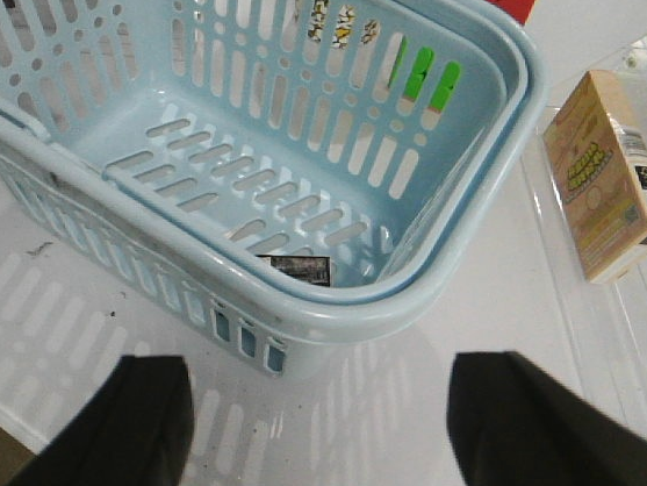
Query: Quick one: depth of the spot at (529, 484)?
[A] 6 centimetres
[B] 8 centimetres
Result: B
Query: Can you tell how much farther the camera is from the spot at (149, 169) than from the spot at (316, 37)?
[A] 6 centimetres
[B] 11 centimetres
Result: A
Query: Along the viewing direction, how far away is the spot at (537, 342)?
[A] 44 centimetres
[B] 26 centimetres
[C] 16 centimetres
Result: A
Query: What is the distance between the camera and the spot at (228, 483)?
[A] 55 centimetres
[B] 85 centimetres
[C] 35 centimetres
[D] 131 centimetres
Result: C
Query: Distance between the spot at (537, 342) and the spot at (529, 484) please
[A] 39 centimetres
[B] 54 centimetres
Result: A
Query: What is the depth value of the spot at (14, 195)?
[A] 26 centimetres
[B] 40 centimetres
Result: B
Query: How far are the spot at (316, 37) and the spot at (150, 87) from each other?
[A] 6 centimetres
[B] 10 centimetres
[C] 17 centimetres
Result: C
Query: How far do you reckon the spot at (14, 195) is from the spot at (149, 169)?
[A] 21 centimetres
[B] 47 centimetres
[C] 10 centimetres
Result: C
